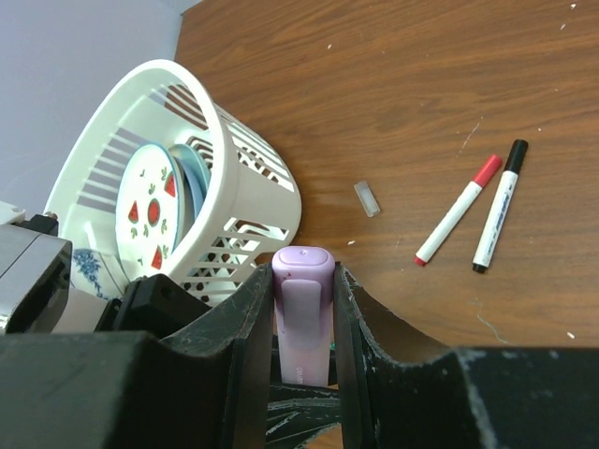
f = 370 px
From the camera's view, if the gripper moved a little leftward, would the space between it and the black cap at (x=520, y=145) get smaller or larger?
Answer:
larger
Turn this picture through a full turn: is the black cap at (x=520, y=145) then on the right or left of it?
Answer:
right
